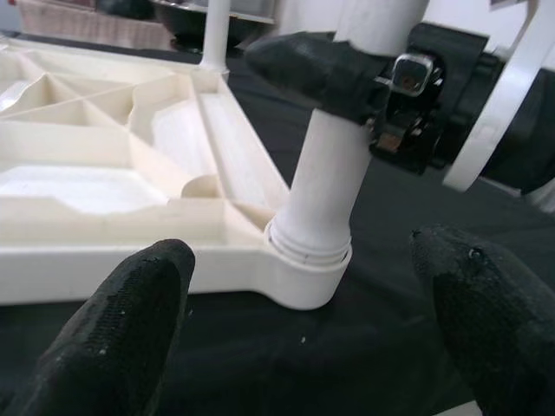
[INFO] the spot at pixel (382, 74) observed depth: 0.127 metres
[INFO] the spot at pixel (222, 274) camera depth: 0.180 metres
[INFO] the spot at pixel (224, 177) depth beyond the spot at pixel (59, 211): 0.117 metres
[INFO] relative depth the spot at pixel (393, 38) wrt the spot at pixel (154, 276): 0.051 metres
